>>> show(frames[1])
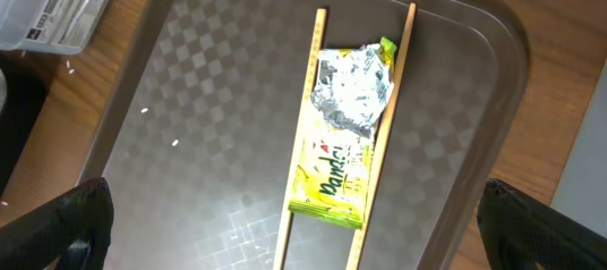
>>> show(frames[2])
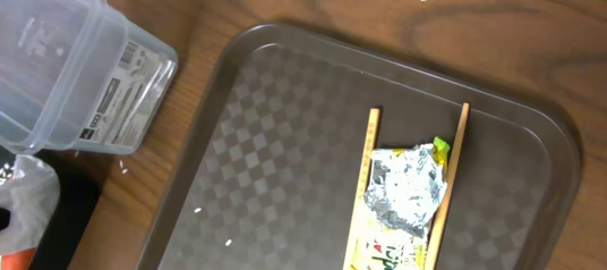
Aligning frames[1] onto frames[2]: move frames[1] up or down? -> down
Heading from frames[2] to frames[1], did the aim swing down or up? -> down
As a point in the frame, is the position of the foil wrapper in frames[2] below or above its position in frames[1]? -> below
